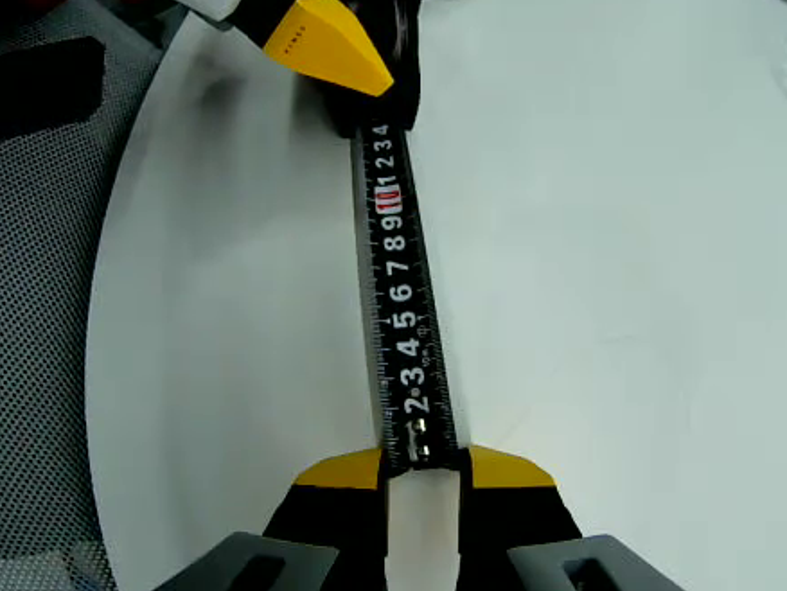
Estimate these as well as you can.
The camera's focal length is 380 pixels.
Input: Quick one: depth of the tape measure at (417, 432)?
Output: It's about 10.8 cm away.
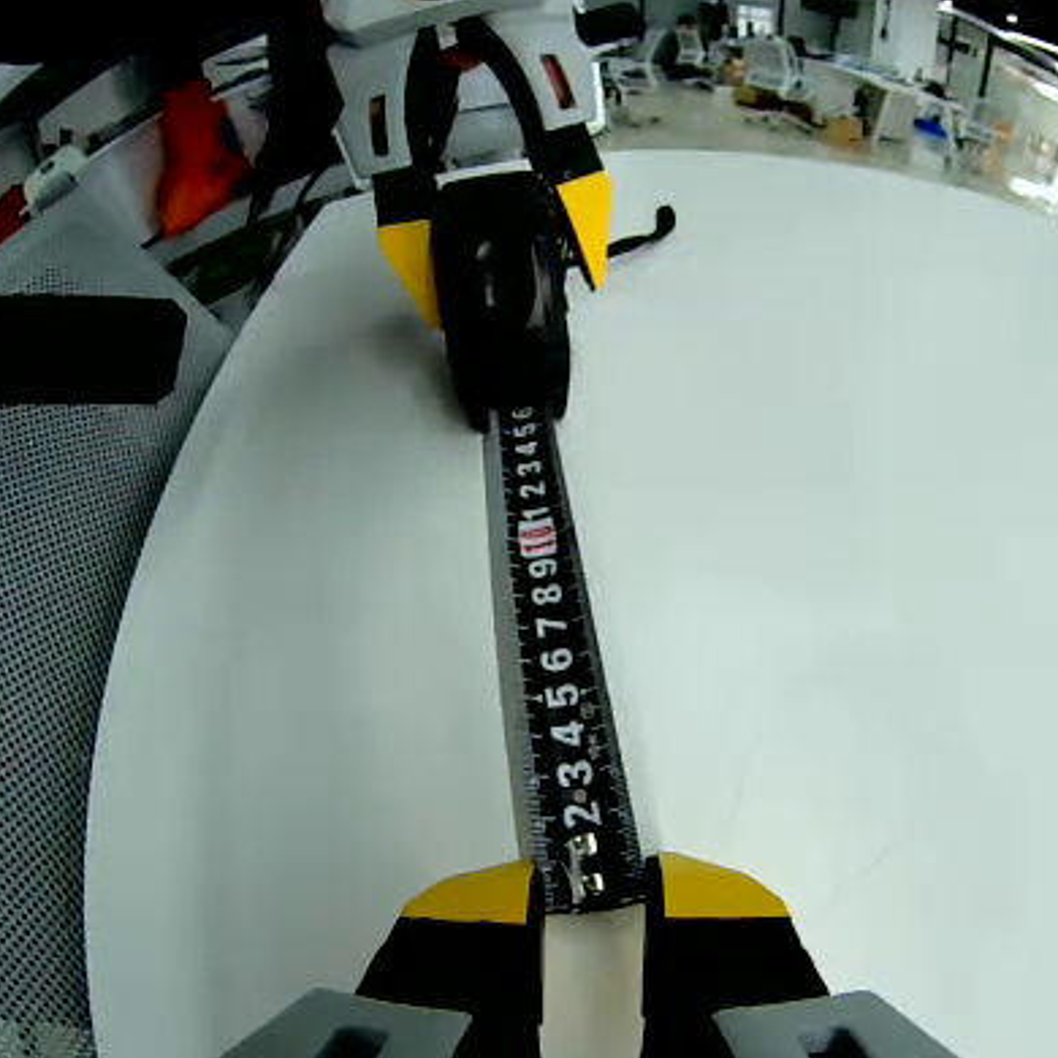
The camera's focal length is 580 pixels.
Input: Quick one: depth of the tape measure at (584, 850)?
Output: It's about 11.7 cm away.
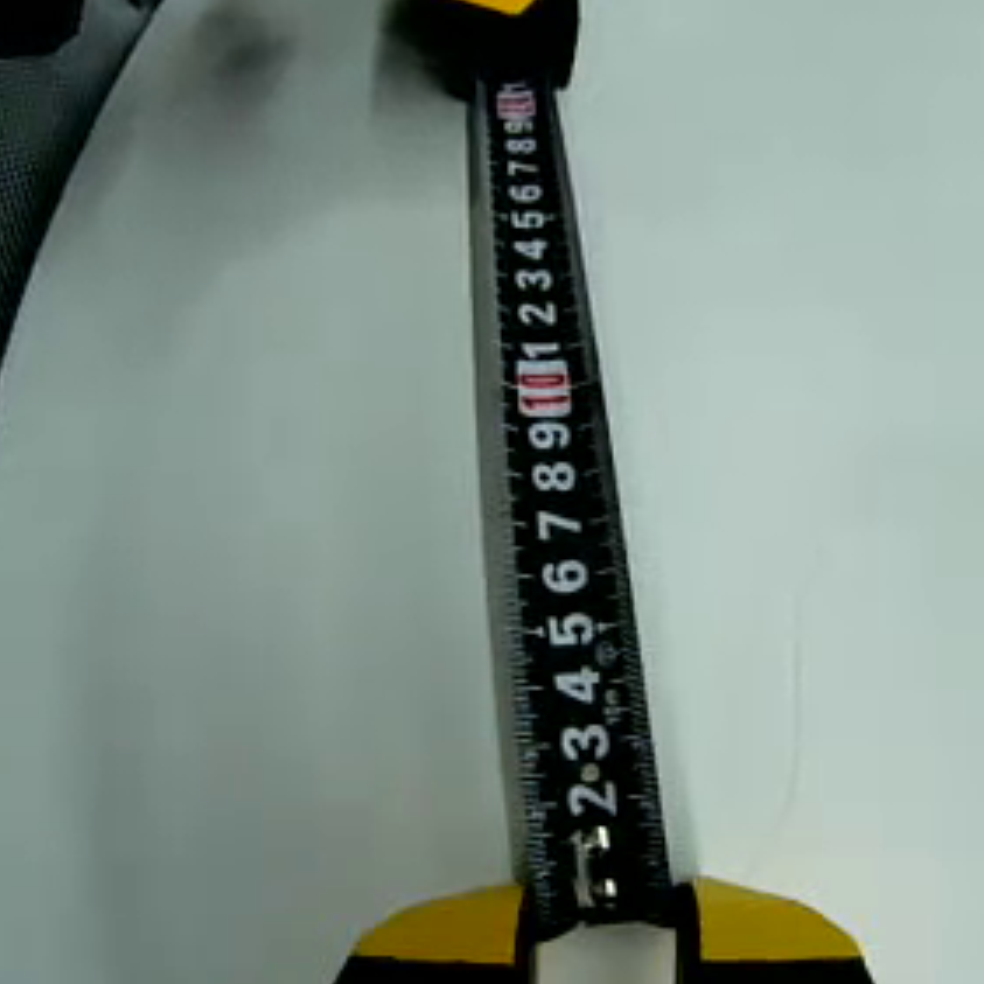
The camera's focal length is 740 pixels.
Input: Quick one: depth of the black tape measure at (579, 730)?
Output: It's about 11.9 cm away.
